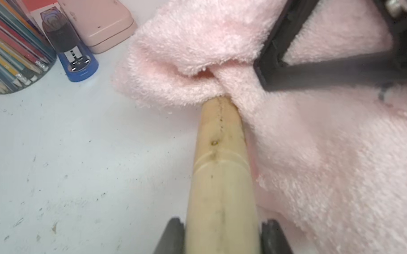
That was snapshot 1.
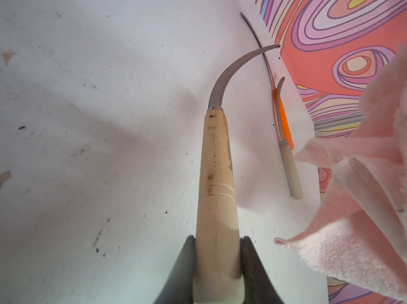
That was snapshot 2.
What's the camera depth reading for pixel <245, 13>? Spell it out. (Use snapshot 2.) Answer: Thirty-four centimetres.
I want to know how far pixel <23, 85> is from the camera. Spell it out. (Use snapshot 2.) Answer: Ten centimetres.
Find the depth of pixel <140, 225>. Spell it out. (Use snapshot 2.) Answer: Fourteen centimetres.
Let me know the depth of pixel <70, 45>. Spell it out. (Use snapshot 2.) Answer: Twelve centimetres.
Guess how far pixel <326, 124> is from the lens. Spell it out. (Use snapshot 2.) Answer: Seventy-five centimetres.
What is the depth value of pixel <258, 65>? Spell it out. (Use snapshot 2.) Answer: Thirty-six centimetres.
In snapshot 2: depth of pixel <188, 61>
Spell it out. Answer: Twenty centimetres.
